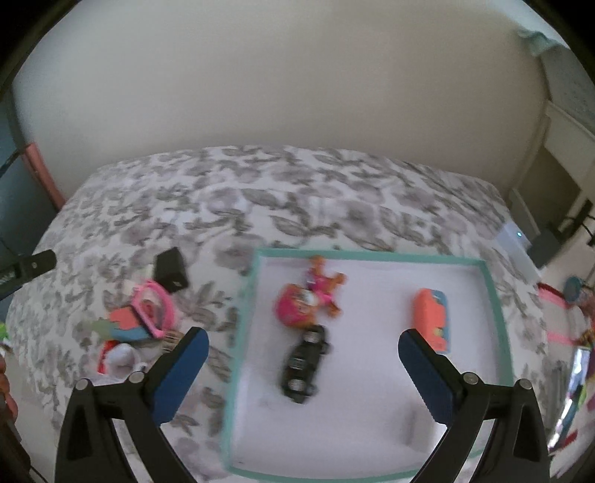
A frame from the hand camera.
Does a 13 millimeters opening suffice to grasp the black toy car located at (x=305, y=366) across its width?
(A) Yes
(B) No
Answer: (B) No
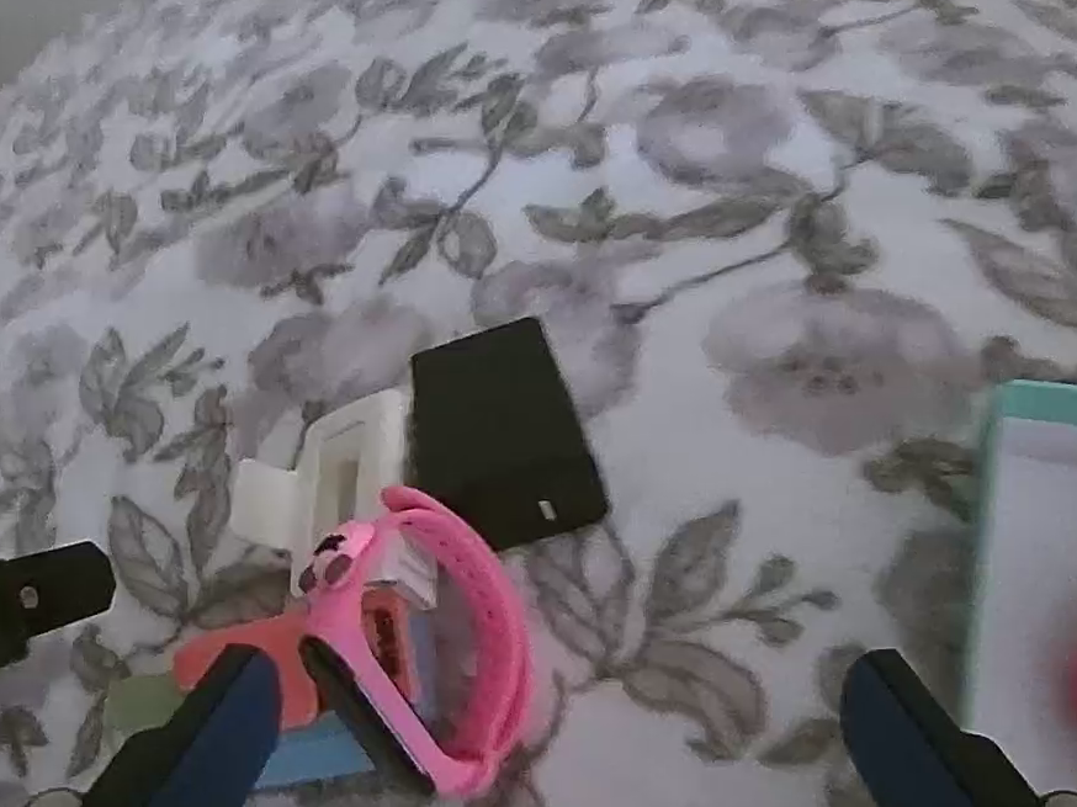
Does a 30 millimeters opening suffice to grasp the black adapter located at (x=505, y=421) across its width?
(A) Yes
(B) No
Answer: (B) No
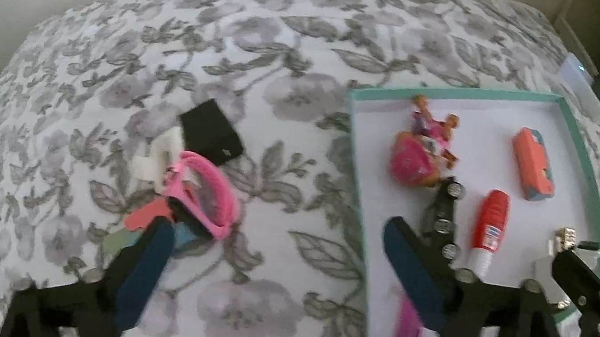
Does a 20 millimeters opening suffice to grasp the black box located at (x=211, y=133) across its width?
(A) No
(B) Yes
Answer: (A) No
